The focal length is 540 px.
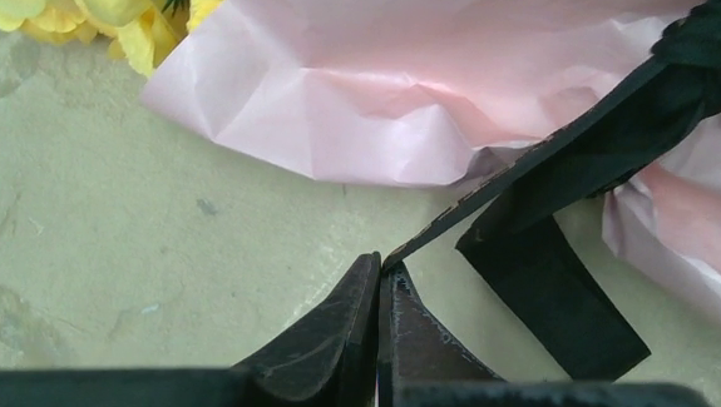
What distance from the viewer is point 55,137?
26.6cm

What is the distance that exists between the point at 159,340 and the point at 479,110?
0.575 ft

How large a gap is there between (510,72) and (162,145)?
161mm

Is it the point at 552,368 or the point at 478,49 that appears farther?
the point at 552,368

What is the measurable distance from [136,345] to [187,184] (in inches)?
3.01

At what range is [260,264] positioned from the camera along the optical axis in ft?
0.770

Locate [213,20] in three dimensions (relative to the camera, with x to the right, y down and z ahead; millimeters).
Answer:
(-49, -61, 183)

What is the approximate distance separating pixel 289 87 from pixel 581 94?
0.099 meters

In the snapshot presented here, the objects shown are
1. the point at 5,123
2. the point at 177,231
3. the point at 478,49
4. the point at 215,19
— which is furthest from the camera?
the point at 5,123

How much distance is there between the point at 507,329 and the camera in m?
0.203

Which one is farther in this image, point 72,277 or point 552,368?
point 72,277

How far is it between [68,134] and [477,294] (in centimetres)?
20.2

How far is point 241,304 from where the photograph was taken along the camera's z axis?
0.781ft

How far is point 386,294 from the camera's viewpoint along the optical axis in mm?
113

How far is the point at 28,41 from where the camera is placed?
10.65 inches

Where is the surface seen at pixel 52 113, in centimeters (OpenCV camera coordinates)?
(-14.5, -4.3, 26.7)

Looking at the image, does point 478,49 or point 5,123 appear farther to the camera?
point 5,123

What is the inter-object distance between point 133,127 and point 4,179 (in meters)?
0.077

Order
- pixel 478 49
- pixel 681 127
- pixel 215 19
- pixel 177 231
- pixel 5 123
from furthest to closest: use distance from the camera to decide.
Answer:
pixel 5 123 > pixel 177 231 > pixel 215 19 > pixel 478 49 > pixel 681 127

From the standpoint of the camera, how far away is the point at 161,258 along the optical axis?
250 mm

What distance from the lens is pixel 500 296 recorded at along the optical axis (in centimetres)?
19.4

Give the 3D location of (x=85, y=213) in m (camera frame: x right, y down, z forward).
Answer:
(-0.126, 0.004, 0.262)

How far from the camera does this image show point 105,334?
0.852 feet
